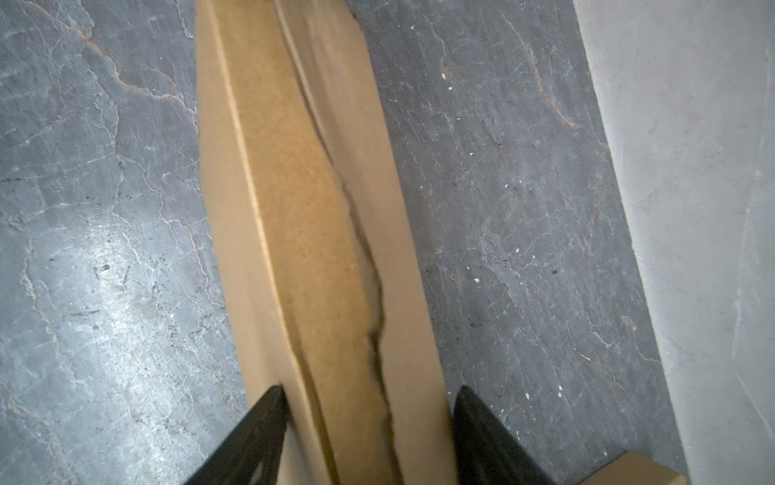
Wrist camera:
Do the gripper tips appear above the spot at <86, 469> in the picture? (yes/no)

yes

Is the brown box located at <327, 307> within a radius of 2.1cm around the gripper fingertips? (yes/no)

no

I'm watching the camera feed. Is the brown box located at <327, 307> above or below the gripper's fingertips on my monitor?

above

